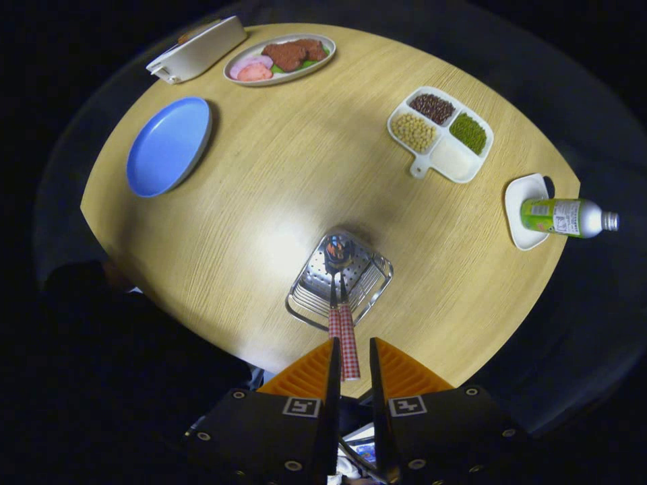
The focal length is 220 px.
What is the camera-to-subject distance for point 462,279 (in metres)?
0.28

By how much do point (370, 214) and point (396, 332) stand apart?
21.4cm

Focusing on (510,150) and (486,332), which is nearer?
(510,150)

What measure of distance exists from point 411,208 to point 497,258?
6.63 inches

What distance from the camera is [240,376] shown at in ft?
1.43

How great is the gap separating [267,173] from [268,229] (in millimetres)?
88

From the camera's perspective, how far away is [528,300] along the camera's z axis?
0.857 feet

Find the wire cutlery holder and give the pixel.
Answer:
[366,286]

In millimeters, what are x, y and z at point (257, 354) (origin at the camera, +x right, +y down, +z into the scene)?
(-128, 229, 342)

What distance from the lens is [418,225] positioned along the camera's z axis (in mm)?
271

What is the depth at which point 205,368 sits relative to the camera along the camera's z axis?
34.3 centimetres

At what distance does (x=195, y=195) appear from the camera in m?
0.30

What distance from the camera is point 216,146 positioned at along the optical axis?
28.4cm

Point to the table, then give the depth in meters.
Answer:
(241,222), 0.298 meters

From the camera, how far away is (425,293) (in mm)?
288

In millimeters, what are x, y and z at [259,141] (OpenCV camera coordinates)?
(-97, -165, 277)

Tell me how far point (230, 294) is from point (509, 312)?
0.48 metres

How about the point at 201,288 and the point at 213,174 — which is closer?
the point at 213,174
